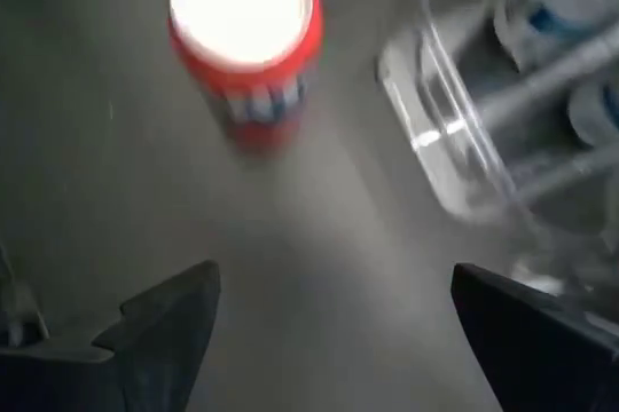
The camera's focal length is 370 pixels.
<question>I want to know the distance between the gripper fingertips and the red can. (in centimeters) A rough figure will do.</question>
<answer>9 centimeters</answer>
